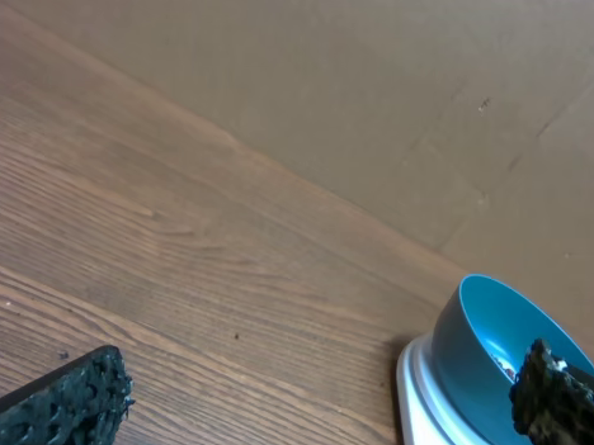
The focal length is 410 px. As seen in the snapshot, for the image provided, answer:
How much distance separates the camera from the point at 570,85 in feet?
1.75

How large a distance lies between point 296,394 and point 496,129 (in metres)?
0.47

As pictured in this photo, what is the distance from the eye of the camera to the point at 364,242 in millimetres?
553

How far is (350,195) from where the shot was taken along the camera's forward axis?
0.64 meters

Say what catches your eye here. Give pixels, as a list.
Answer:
- bowl (500,350)

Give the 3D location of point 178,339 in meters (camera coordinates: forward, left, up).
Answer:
(0.292, 0.081, -0.081)

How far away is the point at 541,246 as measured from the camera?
25.80 inches

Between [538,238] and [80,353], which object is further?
[538,238]

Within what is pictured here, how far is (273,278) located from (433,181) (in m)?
0.34

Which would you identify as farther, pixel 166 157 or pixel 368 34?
pixel 368 34

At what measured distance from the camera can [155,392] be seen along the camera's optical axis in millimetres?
254

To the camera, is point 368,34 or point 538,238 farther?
point 538,238

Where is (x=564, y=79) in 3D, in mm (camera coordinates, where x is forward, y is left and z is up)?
(531, -364, 196)

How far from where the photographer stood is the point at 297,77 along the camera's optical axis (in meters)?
0.56

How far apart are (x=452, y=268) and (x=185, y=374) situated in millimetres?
496

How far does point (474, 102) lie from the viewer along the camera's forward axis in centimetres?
55.6

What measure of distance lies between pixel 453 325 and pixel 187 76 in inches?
18.40

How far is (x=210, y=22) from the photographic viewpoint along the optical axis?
0.54 metres
